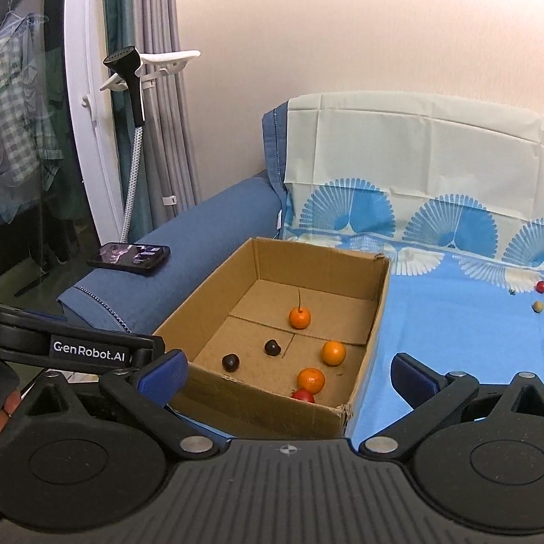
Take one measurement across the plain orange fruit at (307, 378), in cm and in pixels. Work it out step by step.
True size ≈ 4.0 cm
Endpoints: (298, 373), (323, 386)
Size in the image = √((323 − 298)² + (386 − 373)²) = 28 px
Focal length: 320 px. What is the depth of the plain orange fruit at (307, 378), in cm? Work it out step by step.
Distance from the camera = focal length × true size / size in the image = 320 × 4.0 / 28 = 45.7 cm
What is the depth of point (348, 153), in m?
0.79
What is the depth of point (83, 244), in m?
1.38
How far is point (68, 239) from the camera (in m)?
1.76
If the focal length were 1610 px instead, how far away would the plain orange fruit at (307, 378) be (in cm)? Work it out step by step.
Distance from the camera = focal length × true size / size in the image = 1610 × 4.0 / 28 = 230.0 cm
